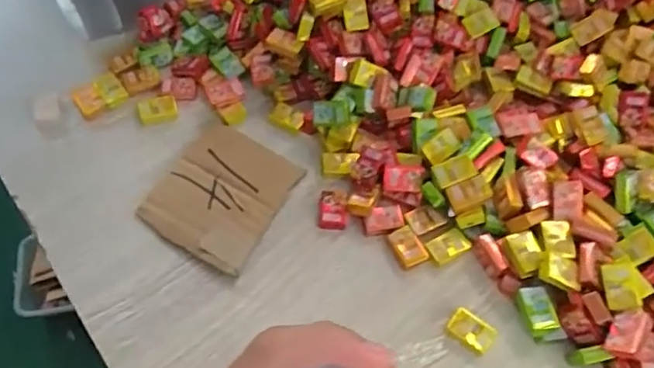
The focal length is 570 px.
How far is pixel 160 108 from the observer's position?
0.415 m

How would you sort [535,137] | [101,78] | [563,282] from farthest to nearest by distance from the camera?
[101,78], [535,137], [563,282]

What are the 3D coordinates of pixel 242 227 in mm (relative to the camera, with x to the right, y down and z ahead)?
(-55, 28, 371)

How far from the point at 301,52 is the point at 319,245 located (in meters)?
0.146

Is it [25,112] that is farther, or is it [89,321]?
[25,112]

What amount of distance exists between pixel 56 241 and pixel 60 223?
0.043 feet

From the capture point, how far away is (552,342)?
0.341 m

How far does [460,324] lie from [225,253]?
15.0 cm

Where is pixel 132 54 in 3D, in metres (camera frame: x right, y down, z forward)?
(-0.149, -0.099, 0.437)

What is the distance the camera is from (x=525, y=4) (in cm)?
46.5

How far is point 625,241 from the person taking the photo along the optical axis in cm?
36.1

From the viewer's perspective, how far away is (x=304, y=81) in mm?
432

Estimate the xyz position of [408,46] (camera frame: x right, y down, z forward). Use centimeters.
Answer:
(6.0, -10.1, 42.2)

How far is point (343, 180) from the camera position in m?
0.395

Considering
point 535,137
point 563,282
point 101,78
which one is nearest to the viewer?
point 563,282

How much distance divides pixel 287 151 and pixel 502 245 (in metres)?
0.160

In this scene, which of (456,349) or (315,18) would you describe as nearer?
(456,349)

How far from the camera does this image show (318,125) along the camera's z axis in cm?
40.8

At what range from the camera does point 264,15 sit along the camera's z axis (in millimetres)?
441

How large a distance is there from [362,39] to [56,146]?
0.230m

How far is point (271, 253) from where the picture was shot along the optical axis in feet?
1.201

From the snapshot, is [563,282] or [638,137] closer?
[563,282]

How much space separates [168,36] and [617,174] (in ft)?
1.136
